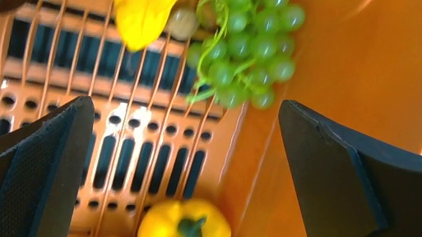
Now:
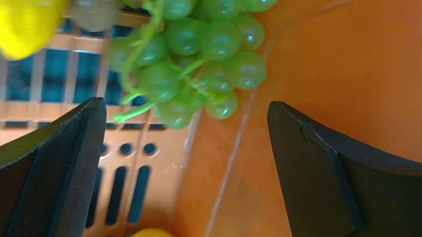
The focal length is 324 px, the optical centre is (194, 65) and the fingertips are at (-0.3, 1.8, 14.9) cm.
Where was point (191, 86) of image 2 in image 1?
[242, 81]
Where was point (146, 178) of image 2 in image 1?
[200, 161]
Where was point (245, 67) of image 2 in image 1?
[280, 65]
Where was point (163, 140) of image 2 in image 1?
[216, 130]
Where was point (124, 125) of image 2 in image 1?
[190, 111]
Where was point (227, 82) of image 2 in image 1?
[268, 75]
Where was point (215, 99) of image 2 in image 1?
[259, 91]
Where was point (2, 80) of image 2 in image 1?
[117, 67]
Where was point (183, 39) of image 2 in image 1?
[239, 46]
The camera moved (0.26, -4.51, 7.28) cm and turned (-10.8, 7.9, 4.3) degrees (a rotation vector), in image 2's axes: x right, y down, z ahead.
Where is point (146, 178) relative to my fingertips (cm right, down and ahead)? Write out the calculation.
Same point in image 1: (200, 161)
Lens distortion: small
Corrected for the turn = (200, 161) rotated by (10.8, -7.9, -4.3) degrees = (160, 99)
Disparity in y = 99 - 178 = -79 px
Pixels from centre = 99 - 65 = 34 px
Depth = (focal length * move down - pixels from centre * move ahead) / disparity = (324 * (-4.51) - 34 * 7.28) / (-79) = (-1461.24 - 247.52) / (-79) = -1708.76 / (-79) = 21.6 cm
Right of the camera = (x - centre x) * depth / focal length = (146 - 194) * 21.6 / 324 = -3.2 cm
Down from the camera = (y - centre y) * depth / focal length = (178 - 65) * 21.6 / 324 = 7.5 cm
Offset = (right, down, depth) - fingertips = (-3.2, 7.5, 21.6) - (-0.3, 1.8, 14.9) = (-2.9, 5.7, 6.7) cm
If I closed now, would that point be between the fingertips? no
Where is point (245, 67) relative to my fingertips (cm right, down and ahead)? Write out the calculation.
Same point in image 1: (280, 65)
Lens distortion: small
Corrected for the turn = (280, 65) rotated by (10.8, -7.9, -4.3) degrees = (232, -1)
Disparity in y = -1 - 67 = -68 px
Pixels from centre = -1 - 65 = -66 px
Depth = (focal length * move down - pixels from centre * move ahead) / disparity = (324 * (-4.51) - (-66) * 7.28) / (-68) = (-1461.24 - (-480.48)) / (-68) = -980.76 / (-68) = 14.4 cm
Right of the camera = (x - centre x) * depth / focal length = (245 - 194) * 14.4 / 324 = 2.3 cm
Down from the camera = (y - centre y) * depth / focal length = (67 - 65) * 14.4 / 324 = 0.1 cm
Offset = (right, down, depth) - fingertips = (2.3, 0.1, 14.4) - (-0.3, 1.8, 14.9) = (2.6, -1.7, -0.5) cm
If I closed now, would that point be between the fingertips? maybe
